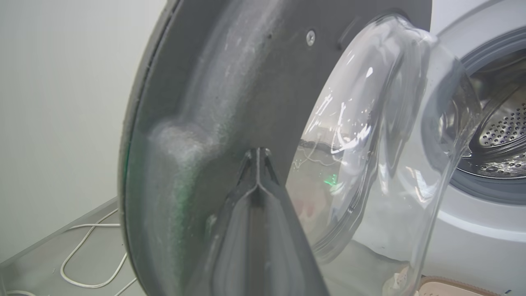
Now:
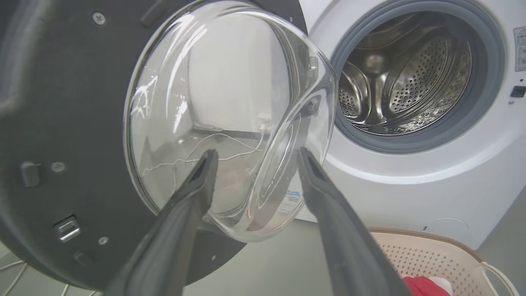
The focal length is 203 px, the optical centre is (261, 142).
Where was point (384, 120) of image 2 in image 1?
[469, 153]
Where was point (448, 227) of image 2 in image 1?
out of view
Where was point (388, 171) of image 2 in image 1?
[477, 218]
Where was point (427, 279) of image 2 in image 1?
out of view
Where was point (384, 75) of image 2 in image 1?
[480, 103]
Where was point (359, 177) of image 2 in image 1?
[440, 218]
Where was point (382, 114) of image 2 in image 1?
[469, 146]
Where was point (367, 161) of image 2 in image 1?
[454, 202]
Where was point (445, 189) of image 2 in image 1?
out of view
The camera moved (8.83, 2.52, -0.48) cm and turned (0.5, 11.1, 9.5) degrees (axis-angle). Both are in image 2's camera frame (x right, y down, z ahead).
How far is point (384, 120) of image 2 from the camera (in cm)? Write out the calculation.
Match in image 1: (469, 153)
Lens distortion: too large to triangulate
Depth by eye: about 82.9 cm
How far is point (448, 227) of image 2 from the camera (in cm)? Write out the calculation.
Match in image 1: out of view, so can't triangulate
Depth by eye: about 53.8 cm
